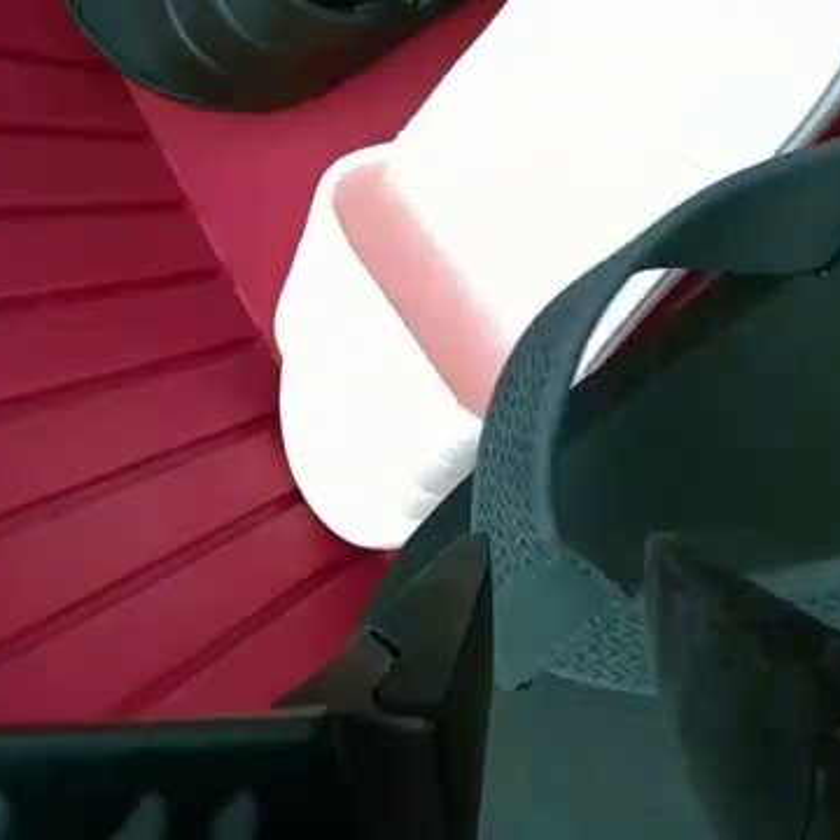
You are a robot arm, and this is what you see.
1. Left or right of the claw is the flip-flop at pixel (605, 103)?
right
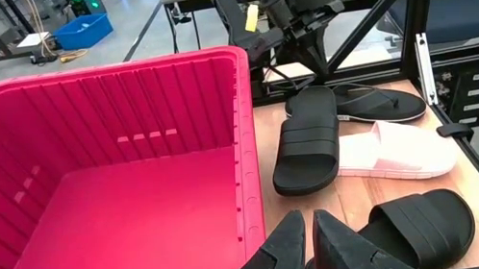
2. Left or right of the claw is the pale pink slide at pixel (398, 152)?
right
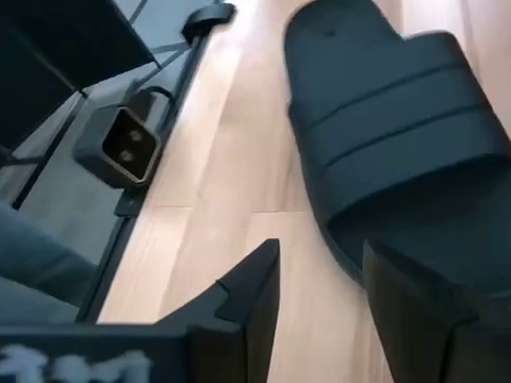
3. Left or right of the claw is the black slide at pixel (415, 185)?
right
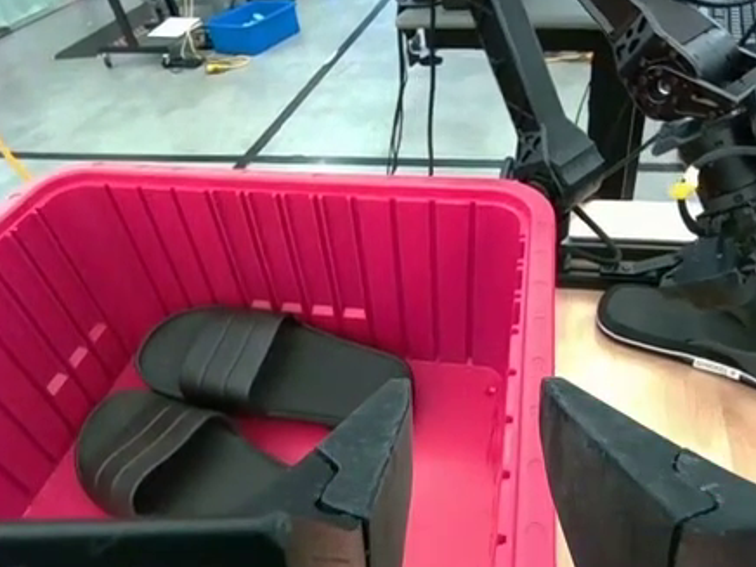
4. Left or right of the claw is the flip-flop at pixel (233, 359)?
left
